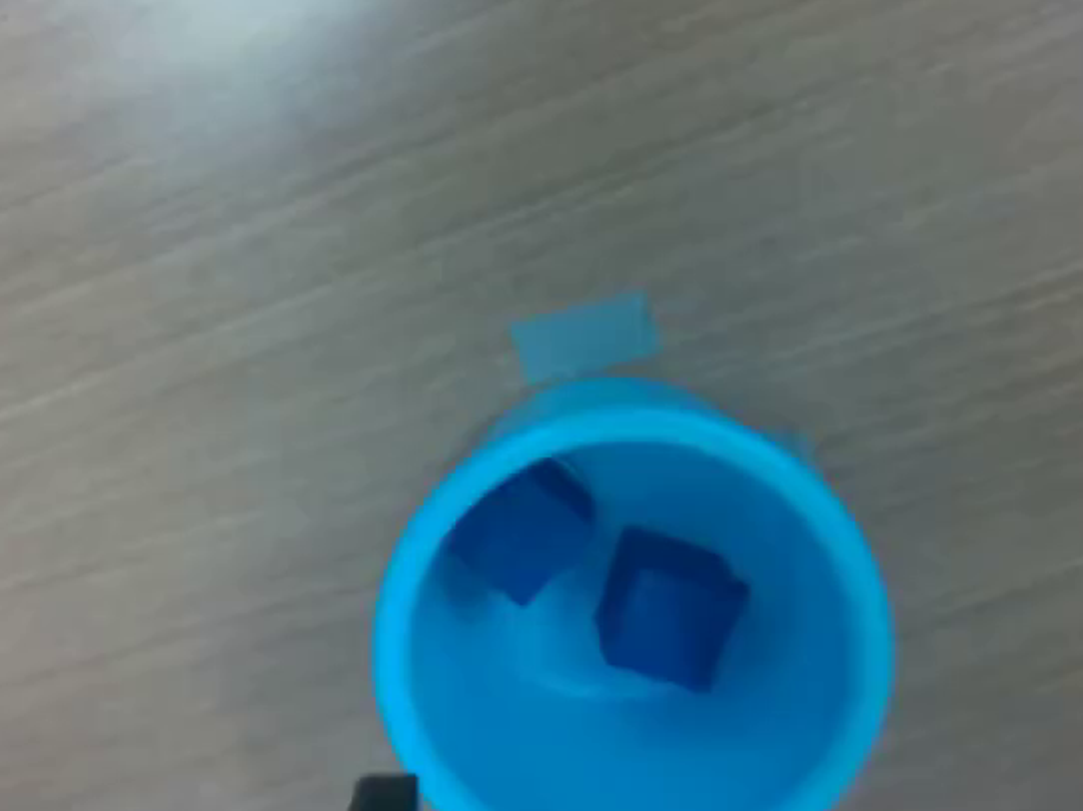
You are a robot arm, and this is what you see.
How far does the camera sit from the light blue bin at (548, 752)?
The light blue bin at (548, 752) sits 28.1 cm from the camera.
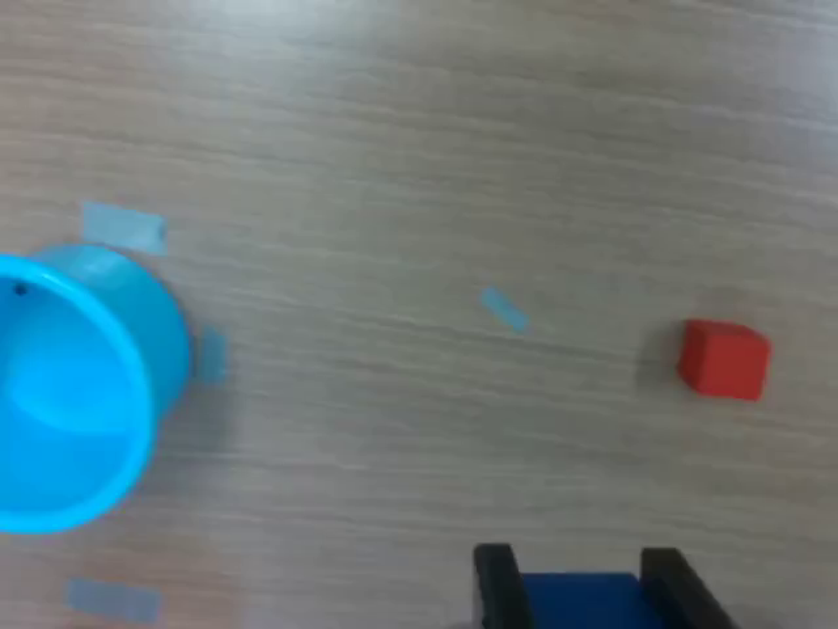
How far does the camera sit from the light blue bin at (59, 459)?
The light blue bin at (59, 459) sits 32.6 cm from the camera.
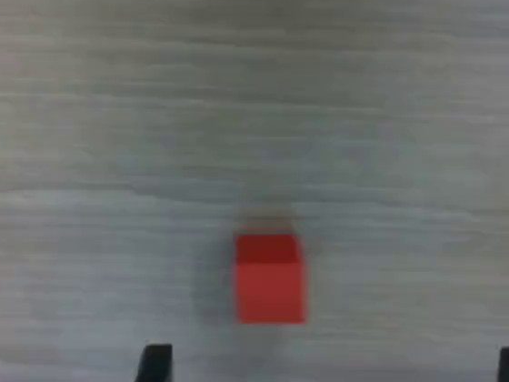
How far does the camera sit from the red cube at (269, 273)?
The red cube at (269, 273) sits 20.0 cm from the camera.
